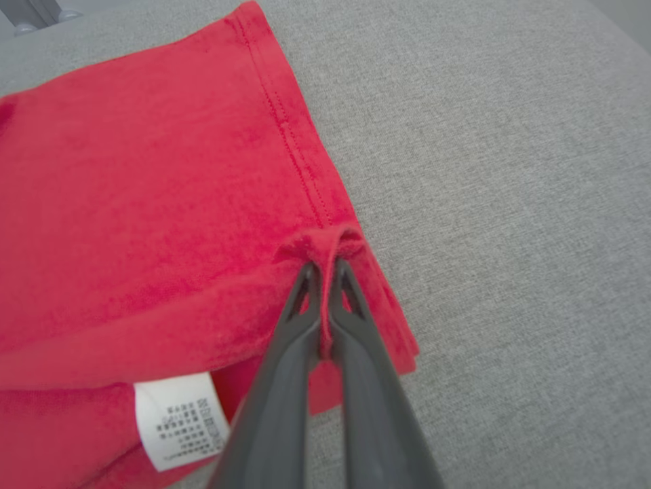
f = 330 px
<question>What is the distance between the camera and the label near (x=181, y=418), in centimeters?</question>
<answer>I'd estimate 10.0 cm.</answer>
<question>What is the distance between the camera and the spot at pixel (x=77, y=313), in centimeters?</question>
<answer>I'd estimate 13.6 cm.</answer>
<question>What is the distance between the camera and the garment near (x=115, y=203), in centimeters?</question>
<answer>I'd estimate 15.7 cm.</answer>
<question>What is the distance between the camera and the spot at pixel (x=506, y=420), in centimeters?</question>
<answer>I'd estimate 13.0 cm.</answer>
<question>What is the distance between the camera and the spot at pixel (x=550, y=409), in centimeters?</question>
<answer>I'd estimate 13.2 cm.</answer>
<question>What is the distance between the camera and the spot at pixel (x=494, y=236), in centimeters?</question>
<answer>I'd estimate 15.8 cm.</answer>
